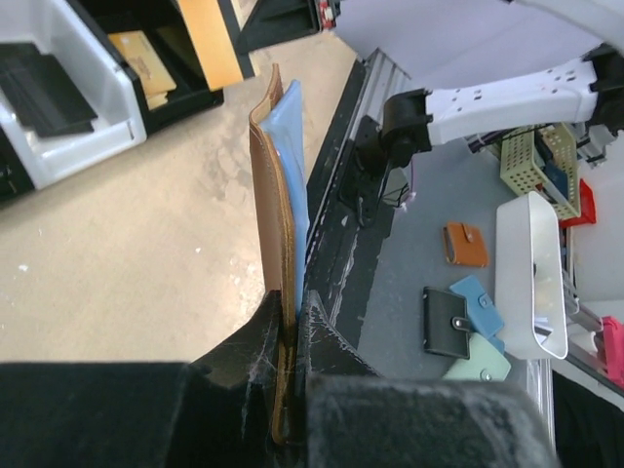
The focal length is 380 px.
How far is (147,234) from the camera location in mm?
418

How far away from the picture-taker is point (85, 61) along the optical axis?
0.39m

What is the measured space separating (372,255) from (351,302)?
0.295 feet

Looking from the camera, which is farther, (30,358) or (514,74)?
(514,74)

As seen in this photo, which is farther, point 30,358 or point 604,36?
point 604,36

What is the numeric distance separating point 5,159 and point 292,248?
33.5cm

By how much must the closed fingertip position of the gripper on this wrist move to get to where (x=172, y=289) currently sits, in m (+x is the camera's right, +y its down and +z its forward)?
(-0.151, 0.032, 0.267)

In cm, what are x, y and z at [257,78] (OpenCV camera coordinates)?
(-9.1, -24.5, 58.3)

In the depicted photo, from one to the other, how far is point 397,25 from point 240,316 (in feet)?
2.07

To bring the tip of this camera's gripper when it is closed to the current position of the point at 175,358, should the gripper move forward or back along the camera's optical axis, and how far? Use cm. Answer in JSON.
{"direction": "forward", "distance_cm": 24.7}

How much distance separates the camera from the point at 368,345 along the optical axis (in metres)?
0.53

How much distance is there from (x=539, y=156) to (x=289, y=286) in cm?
100.8

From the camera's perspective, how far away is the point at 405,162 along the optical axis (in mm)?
568

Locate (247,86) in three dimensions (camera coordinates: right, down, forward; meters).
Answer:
(-0.104, -0.226, 0.565)

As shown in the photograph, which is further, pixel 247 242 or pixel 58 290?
pixel 247 242

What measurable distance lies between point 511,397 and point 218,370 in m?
0.06

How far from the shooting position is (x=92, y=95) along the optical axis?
0.41 metres

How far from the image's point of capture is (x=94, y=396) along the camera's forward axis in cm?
3.1

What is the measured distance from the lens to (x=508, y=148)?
0.91m

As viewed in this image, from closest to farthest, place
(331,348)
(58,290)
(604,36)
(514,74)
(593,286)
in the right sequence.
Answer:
(331,348) < (58,290) < (604,36) < (514,74) < (593,286)

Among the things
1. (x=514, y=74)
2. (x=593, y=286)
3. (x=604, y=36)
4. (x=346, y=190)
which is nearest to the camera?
(x=604, y=36)

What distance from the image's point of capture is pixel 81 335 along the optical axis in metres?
0.35

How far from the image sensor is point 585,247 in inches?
107.53

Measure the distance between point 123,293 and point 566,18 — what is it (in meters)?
0.53

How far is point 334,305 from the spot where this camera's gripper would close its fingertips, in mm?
380

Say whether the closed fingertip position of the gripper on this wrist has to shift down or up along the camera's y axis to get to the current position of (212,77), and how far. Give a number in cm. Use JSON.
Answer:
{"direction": "up", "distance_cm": 17.5}

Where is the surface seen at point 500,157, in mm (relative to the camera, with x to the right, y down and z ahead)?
(452, -197, 928)
